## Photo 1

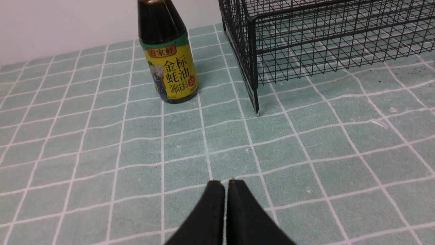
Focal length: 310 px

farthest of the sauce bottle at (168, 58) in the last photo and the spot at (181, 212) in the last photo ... sauce bottle at (168, 58) in the last photo
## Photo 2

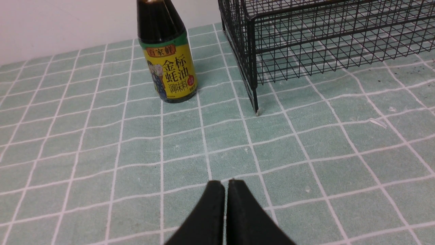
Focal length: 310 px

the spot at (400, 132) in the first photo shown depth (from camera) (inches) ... 12.3
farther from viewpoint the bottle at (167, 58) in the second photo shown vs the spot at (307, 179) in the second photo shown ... bottle at (167, 58) in the second photo shown
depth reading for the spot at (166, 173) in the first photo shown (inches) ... 12.2
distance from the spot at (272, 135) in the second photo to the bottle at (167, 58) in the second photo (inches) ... 5.8
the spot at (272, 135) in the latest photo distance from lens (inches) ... 13.0
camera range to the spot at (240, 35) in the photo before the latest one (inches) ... 13.8
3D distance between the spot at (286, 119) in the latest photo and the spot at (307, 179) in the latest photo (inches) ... 3.4
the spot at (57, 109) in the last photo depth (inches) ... 16.6
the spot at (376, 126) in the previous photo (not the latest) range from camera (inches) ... 12.7
